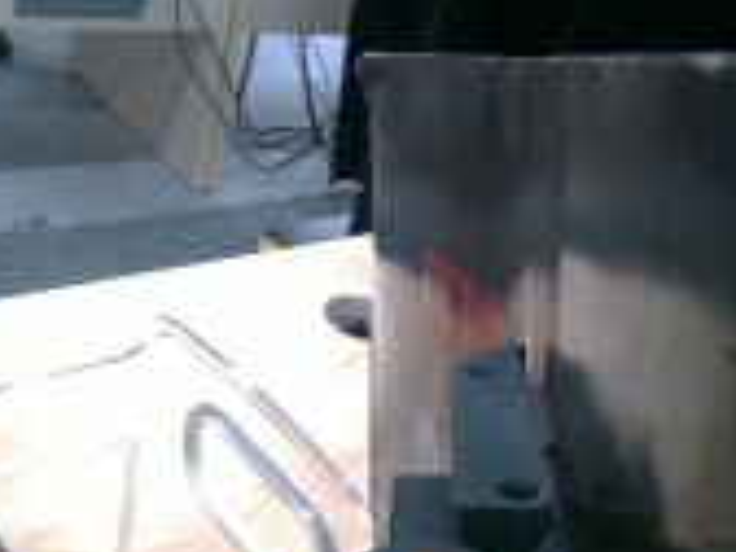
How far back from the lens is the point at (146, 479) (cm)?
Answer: 35.3 cm
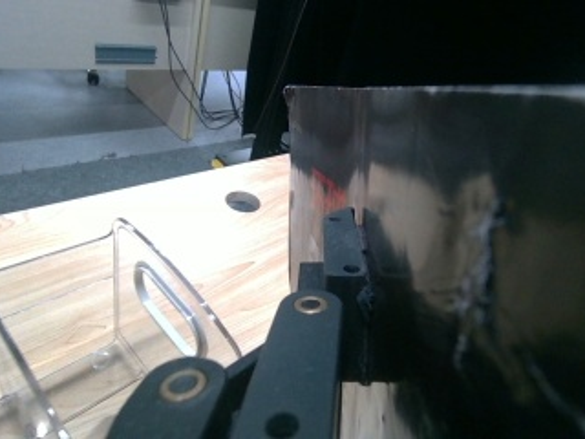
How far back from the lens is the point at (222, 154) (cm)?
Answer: 182.4 cm
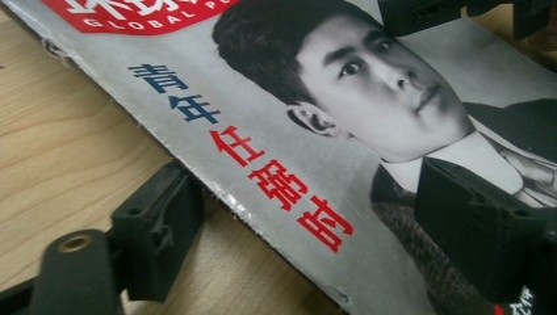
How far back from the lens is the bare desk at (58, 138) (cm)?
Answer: 10.6 cm
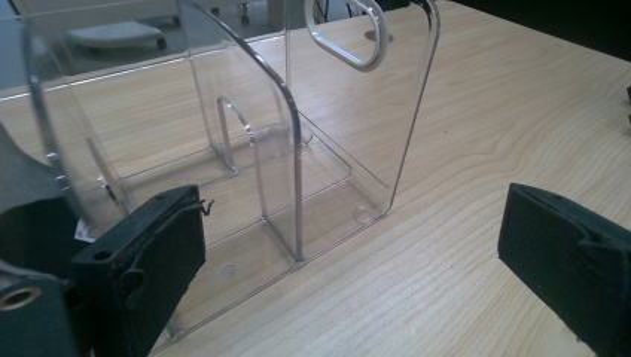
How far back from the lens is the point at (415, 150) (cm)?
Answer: 29.6 cm
